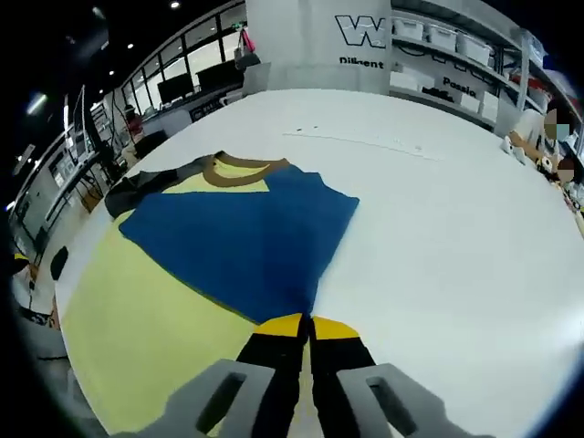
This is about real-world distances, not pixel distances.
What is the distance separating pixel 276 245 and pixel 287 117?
387mm

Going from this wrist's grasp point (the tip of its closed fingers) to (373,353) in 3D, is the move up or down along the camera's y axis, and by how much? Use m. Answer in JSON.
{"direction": "down", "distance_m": 0.029}

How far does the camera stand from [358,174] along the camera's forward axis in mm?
233

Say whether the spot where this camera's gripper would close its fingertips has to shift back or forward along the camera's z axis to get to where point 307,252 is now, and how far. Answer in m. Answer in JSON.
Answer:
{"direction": "forward", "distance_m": 0.028}

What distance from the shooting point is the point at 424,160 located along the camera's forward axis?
0.26 meters

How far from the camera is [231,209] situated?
0.20 meters

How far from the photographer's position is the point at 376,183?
219 millimetres

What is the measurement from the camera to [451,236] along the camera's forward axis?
0.523ft

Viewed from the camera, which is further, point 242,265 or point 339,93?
point 339,93

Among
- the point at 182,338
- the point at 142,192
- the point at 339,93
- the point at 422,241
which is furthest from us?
the point at 339,93

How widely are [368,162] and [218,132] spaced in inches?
14.62

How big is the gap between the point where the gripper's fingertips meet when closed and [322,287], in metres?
0.02

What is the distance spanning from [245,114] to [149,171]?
32.5 cm

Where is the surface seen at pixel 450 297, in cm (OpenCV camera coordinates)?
(12.4, 5.9, 12.0)

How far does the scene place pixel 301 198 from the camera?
0.653 ft

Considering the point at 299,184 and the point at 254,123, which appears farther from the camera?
the point at 254,123

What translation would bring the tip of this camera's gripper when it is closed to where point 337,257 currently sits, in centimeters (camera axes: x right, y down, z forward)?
(1.7, -3.1, 3.0)

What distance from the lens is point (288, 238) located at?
16.4cm

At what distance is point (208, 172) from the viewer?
0.26 m

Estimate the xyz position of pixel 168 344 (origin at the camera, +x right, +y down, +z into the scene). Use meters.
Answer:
(-0.110, 0.094, 0.106)

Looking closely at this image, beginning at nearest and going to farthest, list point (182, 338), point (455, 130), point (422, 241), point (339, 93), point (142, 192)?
point (182, 338) → point (422, 241) → point (142, 192) → point (455, 130) → point (339, 93)

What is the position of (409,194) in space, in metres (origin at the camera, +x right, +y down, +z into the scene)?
(0.126, -0.040, 0.203)

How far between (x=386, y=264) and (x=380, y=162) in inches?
6.55

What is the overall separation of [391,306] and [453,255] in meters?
0.09

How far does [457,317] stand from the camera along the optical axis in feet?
0.35

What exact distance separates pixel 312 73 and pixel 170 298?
108.2 centimetres

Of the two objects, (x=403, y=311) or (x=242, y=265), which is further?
(x=242, y=265)
